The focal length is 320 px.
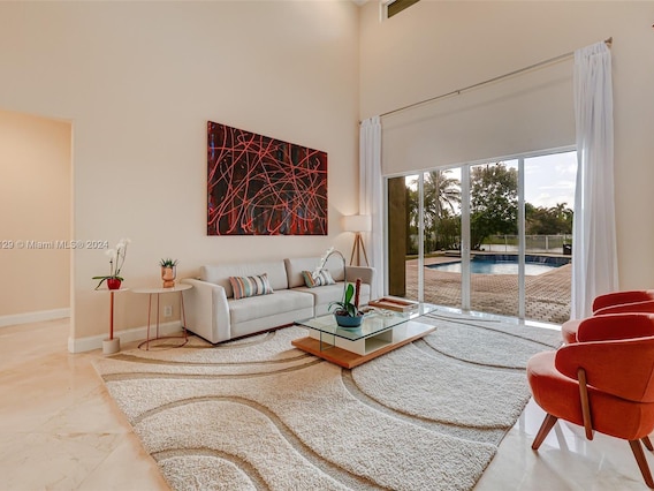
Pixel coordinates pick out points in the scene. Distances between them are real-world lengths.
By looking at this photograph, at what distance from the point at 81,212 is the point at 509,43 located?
5.94 meters

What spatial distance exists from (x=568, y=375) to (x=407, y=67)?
5.62m

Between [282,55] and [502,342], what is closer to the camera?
[502,342]

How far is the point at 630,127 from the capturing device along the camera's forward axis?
373 cm

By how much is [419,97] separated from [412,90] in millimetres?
212

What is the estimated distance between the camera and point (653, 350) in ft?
4.62

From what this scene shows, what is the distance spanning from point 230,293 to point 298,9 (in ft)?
15.9

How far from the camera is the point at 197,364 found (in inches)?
119

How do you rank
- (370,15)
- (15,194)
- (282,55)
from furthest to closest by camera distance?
(370,15) > (282,55) > (15,194)

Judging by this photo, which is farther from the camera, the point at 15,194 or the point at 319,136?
the point at 319,136

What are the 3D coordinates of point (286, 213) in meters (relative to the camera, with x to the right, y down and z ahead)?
(-0.66, -0.51, 5.24)

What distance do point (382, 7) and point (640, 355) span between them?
23.0ft

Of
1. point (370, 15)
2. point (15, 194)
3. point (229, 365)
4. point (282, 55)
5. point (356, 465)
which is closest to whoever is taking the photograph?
point (356, 465)

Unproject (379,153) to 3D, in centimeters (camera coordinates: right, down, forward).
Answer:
(101, -175, 618)

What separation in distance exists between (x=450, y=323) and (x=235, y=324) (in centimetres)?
277

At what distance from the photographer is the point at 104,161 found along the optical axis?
11.6 ft

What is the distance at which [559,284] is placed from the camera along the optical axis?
450 cm

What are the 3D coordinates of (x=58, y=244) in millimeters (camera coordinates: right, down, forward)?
(-3933, -8, 4754)

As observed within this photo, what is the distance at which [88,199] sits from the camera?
3.44 metres

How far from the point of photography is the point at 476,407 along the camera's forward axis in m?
2.24

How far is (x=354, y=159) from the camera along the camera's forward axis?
644cm

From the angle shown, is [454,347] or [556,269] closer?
[454,347]

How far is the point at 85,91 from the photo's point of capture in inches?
135
